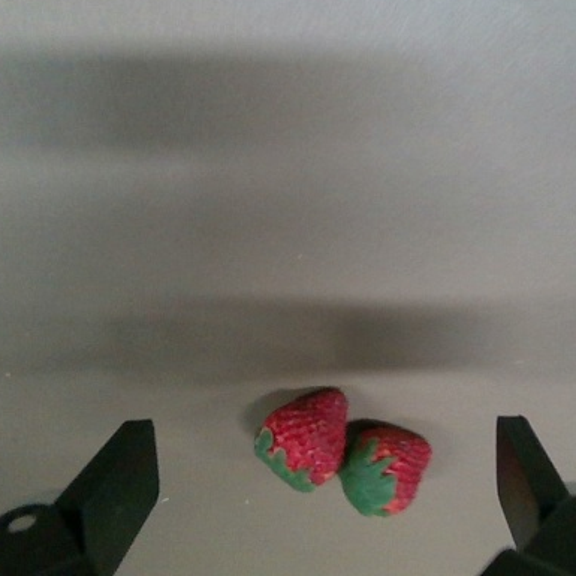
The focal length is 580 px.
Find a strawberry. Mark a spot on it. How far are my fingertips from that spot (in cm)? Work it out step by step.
Where the fingertips would meet: pixel (327, 430), depth ≈ 16.4 cm
Strawberry: pixel (299, 442), depth ≈ 20.9 cm
Forward = object depth - fingertip depth = 20.9 - 16.4 = 4.5 cm
Right of the fingertips ≈ -1.3 cm
Down from the fingertips ≈ 2.1 cm
Total distance = sqrt(forward^2 + right^2 + down^2) = sqrt(4.5^2 + (-1.3)^2 + 2.1^2) = 5.1 cm
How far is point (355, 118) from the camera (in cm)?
18.8
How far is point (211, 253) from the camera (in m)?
0.20
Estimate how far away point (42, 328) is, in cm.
20.6
